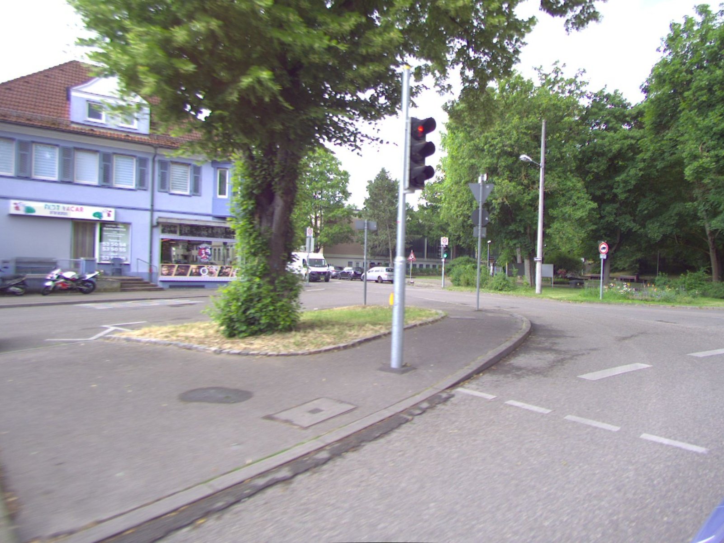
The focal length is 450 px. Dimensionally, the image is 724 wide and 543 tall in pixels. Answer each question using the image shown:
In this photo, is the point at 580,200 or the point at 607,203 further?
the point at 607,203

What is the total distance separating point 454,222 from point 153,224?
24.3m

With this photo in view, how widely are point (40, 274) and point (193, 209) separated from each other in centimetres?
796

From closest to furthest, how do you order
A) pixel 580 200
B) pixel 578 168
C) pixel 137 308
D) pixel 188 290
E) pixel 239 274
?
1. pixel 239 274
2. pixel 137 308
3. pixel 188 290
4. pixel 580 200
5. pixel 578 168

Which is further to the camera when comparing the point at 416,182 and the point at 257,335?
the point at 257,335

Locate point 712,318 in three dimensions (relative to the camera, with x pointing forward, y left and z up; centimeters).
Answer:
(1353, -1099, -141)

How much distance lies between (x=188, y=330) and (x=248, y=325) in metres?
1.66

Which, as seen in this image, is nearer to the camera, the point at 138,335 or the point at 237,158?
the point at 237,158

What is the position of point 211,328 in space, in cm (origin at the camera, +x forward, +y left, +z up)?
(899, 294, -108)

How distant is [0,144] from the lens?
2110cm

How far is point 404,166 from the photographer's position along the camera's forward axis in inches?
237

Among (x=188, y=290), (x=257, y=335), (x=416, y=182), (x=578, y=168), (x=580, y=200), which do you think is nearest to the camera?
(x=416, y=182)

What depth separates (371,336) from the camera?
7850 millimetres

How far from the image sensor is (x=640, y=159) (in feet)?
94.2

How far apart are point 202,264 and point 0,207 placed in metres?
8.89

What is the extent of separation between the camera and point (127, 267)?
23610 millimetres

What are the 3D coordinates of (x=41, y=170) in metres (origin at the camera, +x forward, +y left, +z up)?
(21.89, 15.01, 4.56)

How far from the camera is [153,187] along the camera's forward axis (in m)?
24.0

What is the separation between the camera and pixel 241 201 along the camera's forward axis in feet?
27.4

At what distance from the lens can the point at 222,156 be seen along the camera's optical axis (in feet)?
23.3

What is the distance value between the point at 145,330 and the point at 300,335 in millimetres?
3638

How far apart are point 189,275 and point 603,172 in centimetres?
3273

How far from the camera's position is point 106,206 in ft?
75.3
